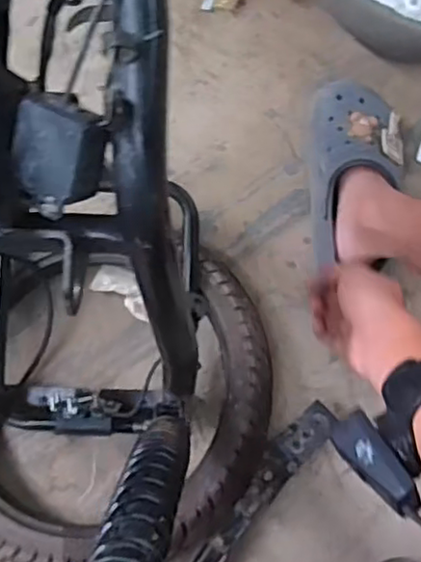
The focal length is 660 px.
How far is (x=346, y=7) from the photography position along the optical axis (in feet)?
2.578

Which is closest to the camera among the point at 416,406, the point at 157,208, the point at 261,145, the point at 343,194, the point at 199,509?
the point at 157,208

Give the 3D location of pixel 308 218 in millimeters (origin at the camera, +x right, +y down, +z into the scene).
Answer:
(120, -77, 804)

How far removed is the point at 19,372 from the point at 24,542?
0.565 ft

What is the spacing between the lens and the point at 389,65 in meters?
0.859

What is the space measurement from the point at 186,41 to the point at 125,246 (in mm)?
563

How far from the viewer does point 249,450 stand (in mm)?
691

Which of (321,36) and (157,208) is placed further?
(321,36)

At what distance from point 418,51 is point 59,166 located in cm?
58.3

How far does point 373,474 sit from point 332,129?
452mm

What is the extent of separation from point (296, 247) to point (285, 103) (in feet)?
0.646

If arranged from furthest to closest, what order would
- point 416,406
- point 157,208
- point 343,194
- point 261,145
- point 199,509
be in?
point 261,145 → point 343,194 → point 199,509 → point 416,406 → point 157,208

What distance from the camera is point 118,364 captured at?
779mm

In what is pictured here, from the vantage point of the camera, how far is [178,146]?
2.725ft

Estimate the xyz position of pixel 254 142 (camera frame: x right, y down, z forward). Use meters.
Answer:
(0.057, -0.178, 0.839)

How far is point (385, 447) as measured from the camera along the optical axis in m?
0.443

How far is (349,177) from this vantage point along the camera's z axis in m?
0.736

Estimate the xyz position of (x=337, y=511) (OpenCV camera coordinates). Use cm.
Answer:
(13.5, 24.1, 72.0)

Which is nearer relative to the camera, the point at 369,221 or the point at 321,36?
the point at 369,221

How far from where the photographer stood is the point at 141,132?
1.194 ft

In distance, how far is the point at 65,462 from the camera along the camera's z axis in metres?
0.749

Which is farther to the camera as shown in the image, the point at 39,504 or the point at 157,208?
the point at 39,504

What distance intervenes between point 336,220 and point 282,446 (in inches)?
10.05
